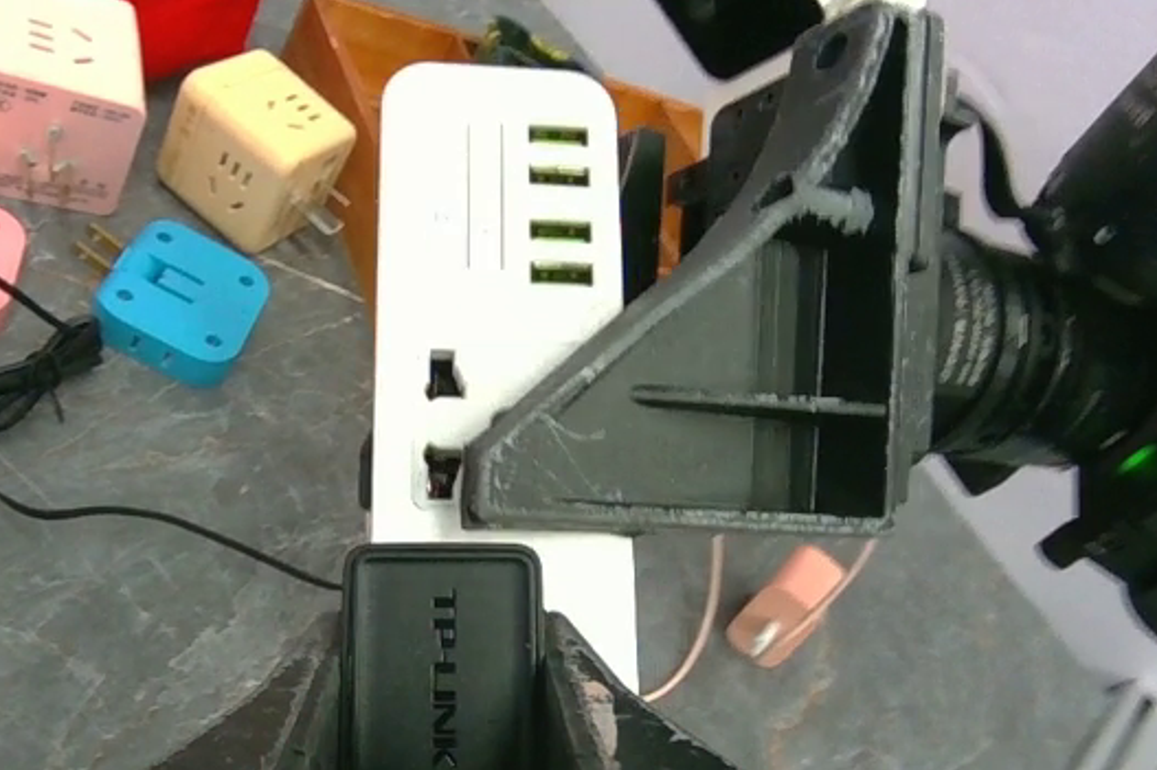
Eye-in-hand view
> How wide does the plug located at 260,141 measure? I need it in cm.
Around 8.6 centimeters
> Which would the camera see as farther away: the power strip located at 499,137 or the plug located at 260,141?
The plug
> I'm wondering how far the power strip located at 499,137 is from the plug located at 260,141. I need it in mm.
Around 223 millimeters
